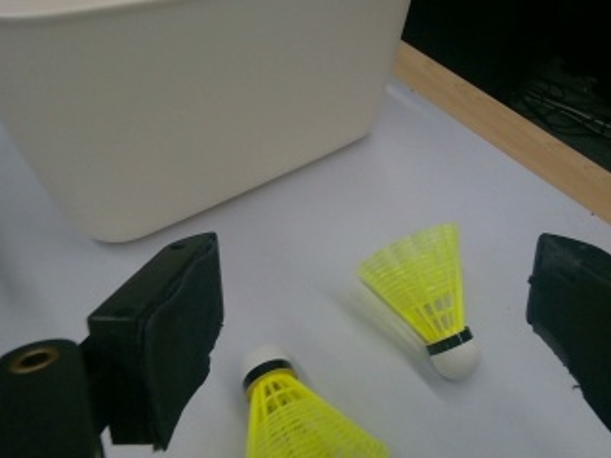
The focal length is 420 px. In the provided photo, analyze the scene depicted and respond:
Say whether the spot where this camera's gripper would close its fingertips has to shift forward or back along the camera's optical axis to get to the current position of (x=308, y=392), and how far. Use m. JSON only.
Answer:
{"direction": "forward", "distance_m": 0.081}

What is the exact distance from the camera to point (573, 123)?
1.525m

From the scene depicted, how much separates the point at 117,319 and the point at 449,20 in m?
1.536

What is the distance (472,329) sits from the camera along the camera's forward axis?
0.827ft

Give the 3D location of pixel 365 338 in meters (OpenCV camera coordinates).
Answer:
(0.036, 0.065, 0.245)

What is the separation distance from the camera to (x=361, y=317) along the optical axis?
0.254 metres

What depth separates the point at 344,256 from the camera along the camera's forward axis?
0.282m

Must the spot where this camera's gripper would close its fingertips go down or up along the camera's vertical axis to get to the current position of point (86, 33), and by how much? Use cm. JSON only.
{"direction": "up", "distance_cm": 8.4}

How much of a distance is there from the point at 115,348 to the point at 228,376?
0.175 metres

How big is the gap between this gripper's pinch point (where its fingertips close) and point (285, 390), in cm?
11.2

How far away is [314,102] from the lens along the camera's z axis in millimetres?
279

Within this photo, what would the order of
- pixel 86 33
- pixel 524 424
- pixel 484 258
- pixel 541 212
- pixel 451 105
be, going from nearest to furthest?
pixel 86 33 < pixel 524 424 < pixel 484 258 < pixel 541 212 < pixel 451 105

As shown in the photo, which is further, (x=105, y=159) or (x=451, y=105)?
(x=451, y=105)

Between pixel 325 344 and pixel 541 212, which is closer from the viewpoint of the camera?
pixel 325 344

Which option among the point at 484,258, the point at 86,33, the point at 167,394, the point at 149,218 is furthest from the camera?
the point at 484,258

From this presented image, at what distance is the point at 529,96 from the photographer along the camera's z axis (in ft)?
4.979

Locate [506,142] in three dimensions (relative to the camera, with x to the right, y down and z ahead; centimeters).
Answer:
(20.0, -8.6, 39.6)

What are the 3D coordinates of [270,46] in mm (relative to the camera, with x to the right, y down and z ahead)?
(-19, -98, 226)

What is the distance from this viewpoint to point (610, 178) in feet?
1.247

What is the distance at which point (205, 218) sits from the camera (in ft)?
0.966

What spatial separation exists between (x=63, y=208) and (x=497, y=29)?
1388 mm

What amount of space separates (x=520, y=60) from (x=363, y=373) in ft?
4.798

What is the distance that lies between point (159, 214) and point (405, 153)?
206mm

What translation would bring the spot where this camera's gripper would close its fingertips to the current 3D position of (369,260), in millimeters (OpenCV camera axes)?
(25, 15, 164)

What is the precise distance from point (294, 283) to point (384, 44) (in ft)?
0.564

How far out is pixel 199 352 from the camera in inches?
3.32

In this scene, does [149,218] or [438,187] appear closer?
[149,218]
